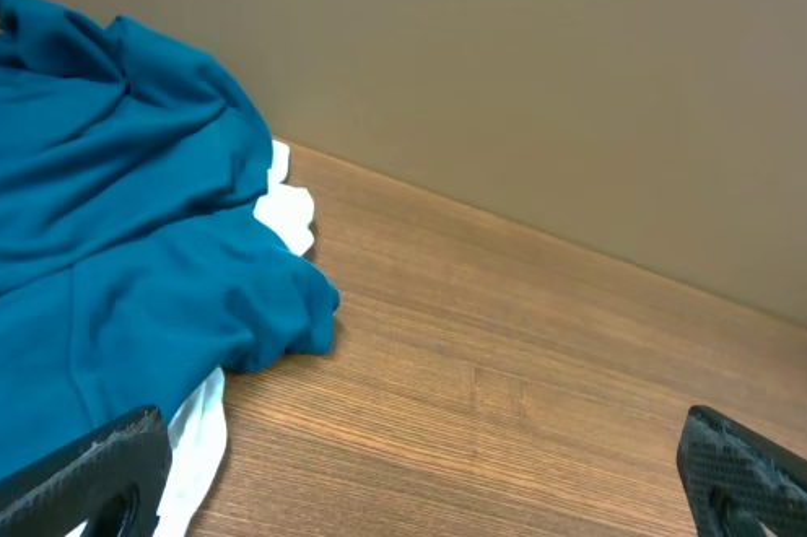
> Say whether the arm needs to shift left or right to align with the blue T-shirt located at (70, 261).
left
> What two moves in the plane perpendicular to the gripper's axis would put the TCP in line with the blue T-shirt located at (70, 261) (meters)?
0.20 meters to the left, then 0.06 meters down
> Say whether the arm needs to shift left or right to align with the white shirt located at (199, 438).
left
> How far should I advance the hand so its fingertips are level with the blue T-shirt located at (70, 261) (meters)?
0.18 meters
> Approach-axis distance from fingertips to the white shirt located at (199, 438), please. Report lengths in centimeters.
12 centimeters
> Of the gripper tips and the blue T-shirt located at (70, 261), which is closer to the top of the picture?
the blue T-shirt located at (70, 261)
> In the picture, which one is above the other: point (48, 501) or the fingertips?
the fingertips
